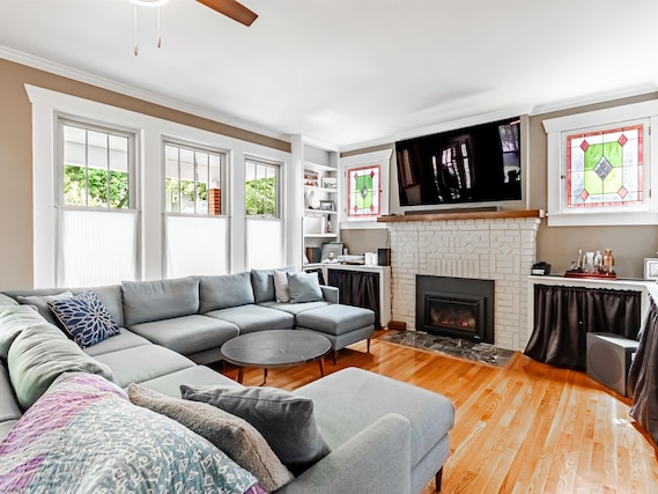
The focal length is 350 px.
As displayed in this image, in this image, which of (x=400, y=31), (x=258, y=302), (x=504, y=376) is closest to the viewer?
(x=400, y=31)

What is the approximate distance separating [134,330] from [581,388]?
3766mm

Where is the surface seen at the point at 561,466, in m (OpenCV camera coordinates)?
(1.29, 1.21, 1.89)

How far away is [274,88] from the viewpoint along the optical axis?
3.40 m

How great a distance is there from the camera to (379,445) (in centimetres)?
117

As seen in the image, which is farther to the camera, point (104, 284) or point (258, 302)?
point (258, 302)

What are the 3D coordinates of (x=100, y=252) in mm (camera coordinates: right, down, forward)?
(-2146, 55, 3412)

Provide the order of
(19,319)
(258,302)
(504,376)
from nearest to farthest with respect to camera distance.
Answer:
(19,319), (504,376), (258,302)

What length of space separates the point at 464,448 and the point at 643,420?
1172mm

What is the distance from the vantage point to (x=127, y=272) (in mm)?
3583

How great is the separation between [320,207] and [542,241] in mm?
3048

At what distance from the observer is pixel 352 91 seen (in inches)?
135

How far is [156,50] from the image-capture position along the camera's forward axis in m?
2.75

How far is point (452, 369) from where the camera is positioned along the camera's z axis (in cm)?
327

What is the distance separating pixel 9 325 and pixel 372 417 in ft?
5.75

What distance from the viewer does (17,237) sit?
2.92 m

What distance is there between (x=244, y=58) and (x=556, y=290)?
11.6ft

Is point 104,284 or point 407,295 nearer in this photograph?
point 104,284

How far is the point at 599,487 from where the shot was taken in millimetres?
1714

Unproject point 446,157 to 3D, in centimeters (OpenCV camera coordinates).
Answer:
(144, -108, 422)

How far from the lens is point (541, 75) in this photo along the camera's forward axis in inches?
118

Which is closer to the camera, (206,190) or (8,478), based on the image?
(8,478)

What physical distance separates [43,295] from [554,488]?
3655 mm
